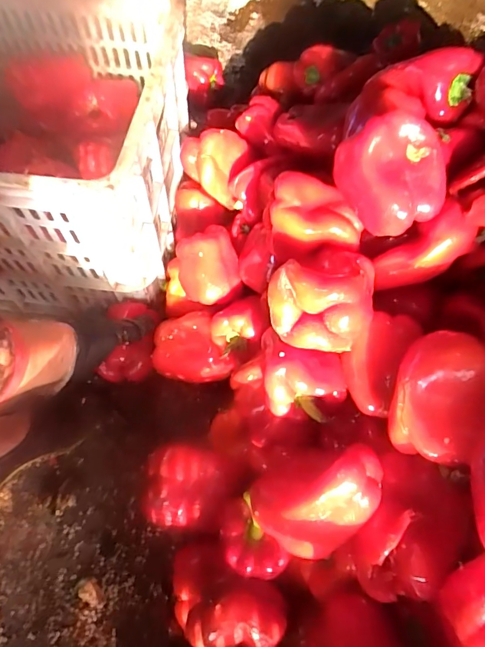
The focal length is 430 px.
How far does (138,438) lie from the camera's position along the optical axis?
0.57 metres

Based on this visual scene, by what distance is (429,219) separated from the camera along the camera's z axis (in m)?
0.41

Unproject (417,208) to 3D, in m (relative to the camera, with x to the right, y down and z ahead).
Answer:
(0.158, -0.104, 0.392)

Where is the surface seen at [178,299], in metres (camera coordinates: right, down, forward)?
(-0.087, -0.033, 0.593)

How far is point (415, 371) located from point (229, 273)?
0.27 meters

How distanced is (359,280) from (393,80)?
0.26 meters

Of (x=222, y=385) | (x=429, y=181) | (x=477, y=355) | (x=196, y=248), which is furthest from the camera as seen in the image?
(x=222, y=385)

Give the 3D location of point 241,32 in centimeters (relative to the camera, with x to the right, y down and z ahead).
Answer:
(-0.3, -64.5, 96.1)

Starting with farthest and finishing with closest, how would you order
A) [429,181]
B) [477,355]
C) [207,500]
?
[207,500]
[429,181]
[477,355]

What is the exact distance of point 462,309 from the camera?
41.9 cm

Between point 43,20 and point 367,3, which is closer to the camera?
point 43,20

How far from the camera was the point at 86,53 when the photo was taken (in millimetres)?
610

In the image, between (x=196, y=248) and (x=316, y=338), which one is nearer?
(x=316, y=338)

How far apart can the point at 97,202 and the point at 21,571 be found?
17.18 inches

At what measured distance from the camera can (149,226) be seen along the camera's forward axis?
0.52 metres

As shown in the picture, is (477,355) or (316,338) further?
(316,338)

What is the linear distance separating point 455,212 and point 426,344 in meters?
0.13

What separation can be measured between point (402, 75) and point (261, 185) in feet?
0.63

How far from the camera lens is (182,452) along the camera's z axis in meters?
0.49

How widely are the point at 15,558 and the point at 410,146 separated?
62.4cm

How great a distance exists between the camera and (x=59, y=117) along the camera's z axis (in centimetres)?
59.6

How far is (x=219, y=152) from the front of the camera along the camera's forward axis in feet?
1.91

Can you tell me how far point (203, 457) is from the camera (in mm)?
487
